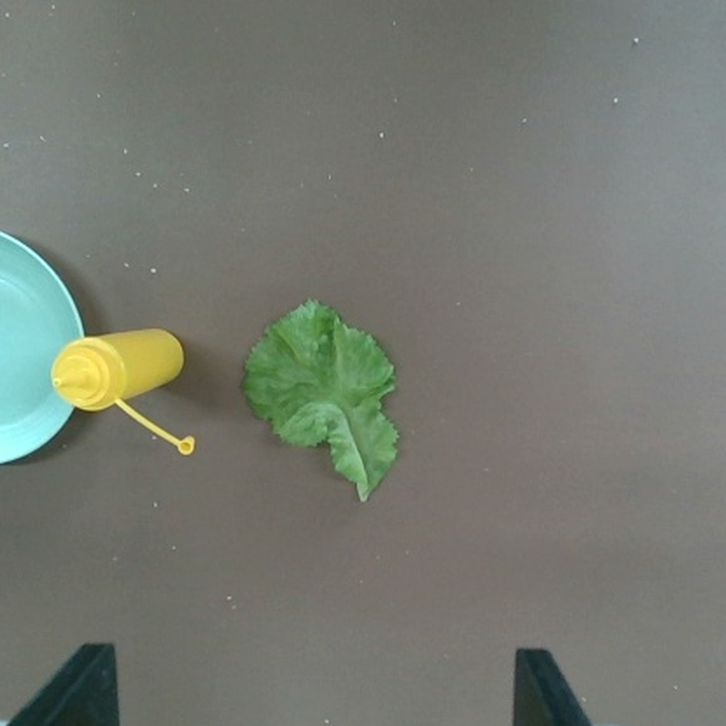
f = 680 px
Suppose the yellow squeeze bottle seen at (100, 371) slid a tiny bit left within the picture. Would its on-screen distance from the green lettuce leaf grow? yes
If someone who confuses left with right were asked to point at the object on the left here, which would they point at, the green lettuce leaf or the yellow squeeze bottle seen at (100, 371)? the green lettuce leaf
